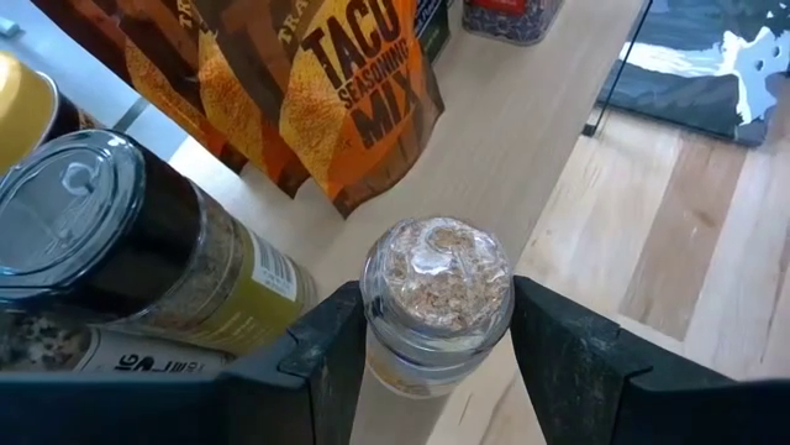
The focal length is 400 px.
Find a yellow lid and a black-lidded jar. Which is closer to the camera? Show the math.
Yellow lid: pixel (29, 98), depth ≈ 10.8 cm
Black-lidded jar: pixel (130, 257), depth ≈ 8.8 cm
Depths: 8.8 < 10.8
Answer: black-lidded jar
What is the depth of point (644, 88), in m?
0.351
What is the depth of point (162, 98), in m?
0.165
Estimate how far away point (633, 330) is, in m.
0.283
